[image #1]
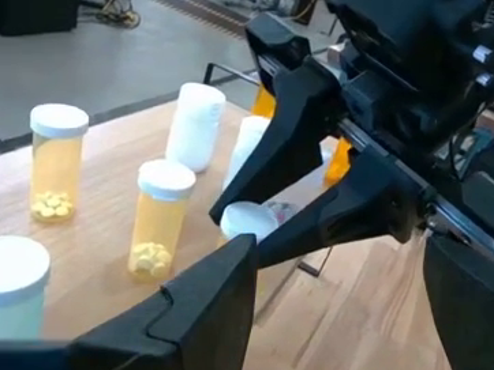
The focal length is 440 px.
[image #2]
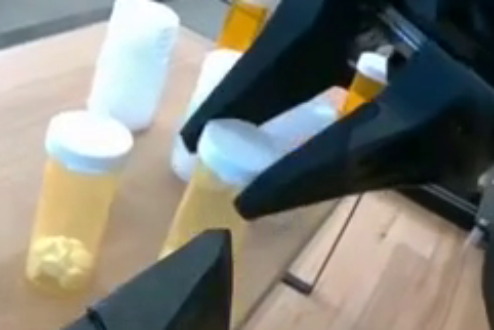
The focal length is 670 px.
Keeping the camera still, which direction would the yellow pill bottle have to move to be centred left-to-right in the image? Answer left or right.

right

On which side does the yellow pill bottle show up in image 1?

left

